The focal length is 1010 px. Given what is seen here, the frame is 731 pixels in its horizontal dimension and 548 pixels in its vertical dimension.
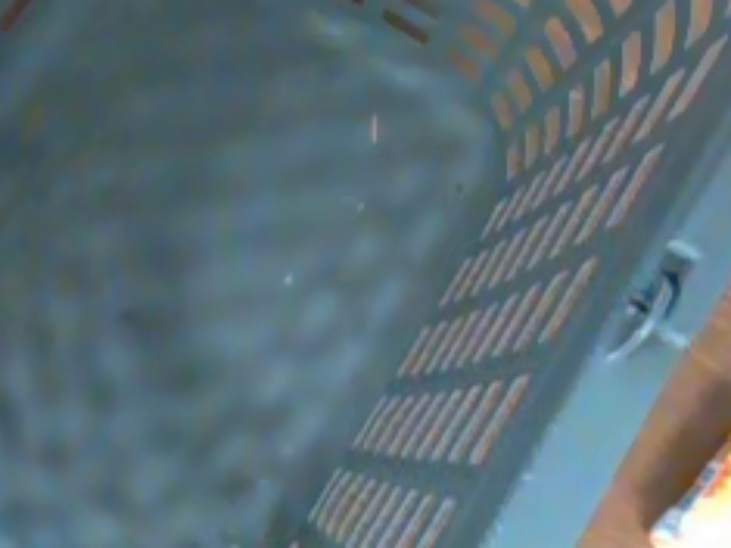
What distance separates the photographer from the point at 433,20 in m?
0.455

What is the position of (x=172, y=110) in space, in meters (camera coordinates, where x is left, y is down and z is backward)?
(0.091, -0.077, -0.476)

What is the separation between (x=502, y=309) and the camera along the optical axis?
33.2 centimetres

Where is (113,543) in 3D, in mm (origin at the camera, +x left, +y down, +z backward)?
(112, 119, -442)

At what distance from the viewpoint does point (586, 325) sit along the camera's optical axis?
239 millimetres

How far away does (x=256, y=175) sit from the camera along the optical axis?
1.555ft

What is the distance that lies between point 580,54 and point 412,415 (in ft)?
0.495

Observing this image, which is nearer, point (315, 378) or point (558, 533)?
point (558, 533)

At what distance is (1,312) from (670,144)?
0.315 metres

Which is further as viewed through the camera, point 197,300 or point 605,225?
point 197,300

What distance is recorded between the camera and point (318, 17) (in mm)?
488

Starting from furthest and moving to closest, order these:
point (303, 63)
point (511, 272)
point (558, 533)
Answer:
1. point (303, 63)
2. point (511, 272)
3. point (558, 533)

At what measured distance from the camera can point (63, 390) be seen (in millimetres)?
451

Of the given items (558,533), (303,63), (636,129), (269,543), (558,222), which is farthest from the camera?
(303,63)

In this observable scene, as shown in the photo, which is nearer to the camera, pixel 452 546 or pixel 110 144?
pixel 452 546

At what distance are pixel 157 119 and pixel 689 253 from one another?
309 millimetres

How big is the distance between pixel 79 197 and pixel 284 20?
12.9 centimetres

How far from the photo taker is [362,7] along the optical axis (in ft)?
1.576

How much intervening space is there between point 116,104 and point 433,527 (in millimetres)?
292

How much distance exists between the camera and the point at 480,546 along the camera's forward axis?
8.63 inches

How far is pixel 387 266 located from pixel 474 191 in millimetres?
55

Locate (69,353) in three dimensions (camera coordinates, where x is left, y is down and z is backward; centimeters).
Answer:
(13.4, 3.6, -45.3)

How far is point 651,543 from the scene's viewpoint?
0.490m
